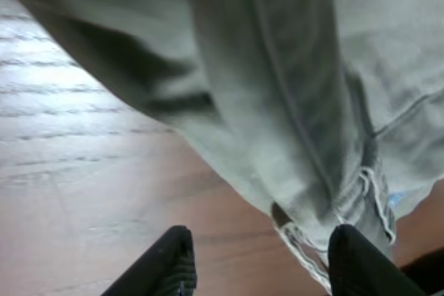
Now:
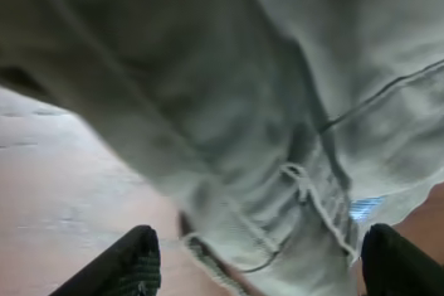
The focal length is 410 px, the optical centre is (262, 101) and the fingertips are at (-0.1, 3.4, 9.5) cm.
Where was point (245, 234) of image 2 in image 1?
[333, 222]
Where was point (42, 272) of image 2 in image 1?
[102, 269]
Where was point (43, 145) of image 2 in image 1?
[124, 157]
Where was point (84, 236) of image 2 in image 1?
[144, 235]
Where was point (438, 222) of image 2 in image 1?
[430, 213]
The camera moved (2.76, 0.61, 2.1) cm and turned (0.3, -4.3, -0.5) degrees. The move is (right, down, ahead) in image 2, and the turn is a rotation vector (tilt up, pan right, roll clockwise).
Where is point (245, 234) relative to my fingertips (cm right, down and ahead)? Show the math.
Match in image 1: (333, 222)
Lens distortion: small
With the camera's turn undone = (333, 222) rotated by (-0.3, 4.3, 0.5) degrees = (364, 227)
Disparity in x = 364 - 245 = 119 px
Pixels from centre = 364 - 262 = 102 px
Depth = (focal length * move right - pixels from centre * move ahead) / disparity = (410 * 2.76 - 102 * 2.1) / 119 = (1131.6 - 214.2) / 119 = 917.4 / 119 = 7.7 cm
Right of the camera = (x - centre x) * depth / focal length = (245 - 262) * 7.7 / 410 = -0.3 cm
Down from the camera = (y - centre y) * depth / focal length = (234 - 101) * 7.7 / 410 = 2.5 cm
Offset = (right, down, depth) - fingertips = (-0.3, 2.5, 7.7) - (-0.1, 3.4, 9.5) = (-0.2, -0.9, -1.8) cm
Between the fingers? maybe
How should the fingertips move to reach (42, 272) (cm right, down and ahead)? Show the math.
Match in image 1: (102, 269)
Lens distortion: small
With the camera's turn undone = (102, 269) rotated by (-0.3, 4.3, 0.5) degrees = (135, 266)
Disparity in x = 135 - 42 = 93 px
Pixels from centre = 135 - 262 = -127 px
Depth = (focal length * move right - pixels from centre * move ahead) / disparity = (410 * 2.76 - (-127) * 2.1) / 93 = (1131.6 - (-266.7)) / 93 = 1398.3 / 93 = 15.0 cm
Right of the camera = (x - centre x) * depth / focal length = (42 - 262) * 15.0 / 410 = -8.0 cm
Down from the camera = (y - centre y) * depth / focal length = (272 - 101) * 15.0 / 410 = 6.3 cm
Offset = (right, down, depth) - fingertips = (-8.0, 6.3, 15.0) - (-0.1, 3.4, 9.5) = (-7.9, 2.9, 5.5) cm
Between the fingers? no
